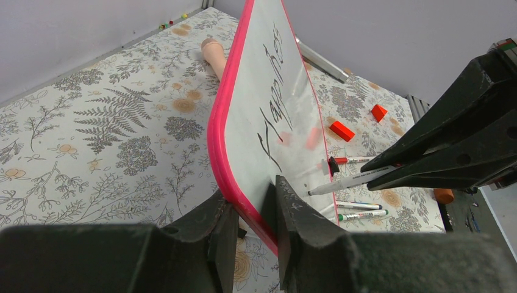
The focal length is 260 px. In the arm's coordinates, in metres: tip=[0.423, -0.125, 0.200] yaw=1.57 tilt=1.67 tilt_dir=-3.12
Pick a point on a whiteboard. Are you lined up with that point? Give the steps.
Whiteboard: pixel (266, 135)
Going straight down, the gripper lands at: (255, 182)
Error right in the picture ≈ 0.004 m
Error up in the picture ≈ 0.029 m
Picture right, in the arm's axes = (cos(yaw), sin(yaw)) = (cos(1.57), sin(1.57)) = (0.001, 1.000)
Picture up, in the arm's axes = (-sin(yaw), cos(yaw)) = (-1.000, 0.001)
Move = error right × picture right + error up × picture up = 0.004 × (0.001, 1.000) + 0.029 × (-1.000, 0.001) = (-0.029, 0.004) m
Goal = tip + move = (0.423, -0.125) + (-0.029, 0.004) = (0.394, -0.121) m
Length of the move = √((-0.029)² + 0.004²) = 0.029 m
Lined up (within 0.02 m)? 0.029 ≥ 0.02, so no
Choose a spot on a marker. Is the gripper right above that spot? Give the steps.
Marker: pixel (363, 215)
Going straight down, the gripper lands at: (255, 182)
Error right in the picture ≈ 0.234 m
Error up in the picture ≈ 0.131 m (as if seen from straight overhead; perspective puts the point's pixel below the landing spot)
Picture right, in the arm's axes = (cos(yaw), sin(yaw)) = (cos(1.57), sin(1.57)) = (0.001, 1.000)
Picture up, in the arm's axes = (-sin(yaw), cos(yaw)) = (-1.000, 0.001)
Move = error right × picture right + error up × picture up = 0.234 × (0.001, 1.000) + 0.131 × (-1.000, 0.001) = (-0.131, 0.234) m
Goal = tip + move = (0.423, -0.125) + (-0.131, 0.234) = (0.292, 0.109) m
Length of the move = √((-0.131)² + 0.234²) = 0.268 m
Lined up (within 0.02 m)? 0.268 ≥ 0.02, so no
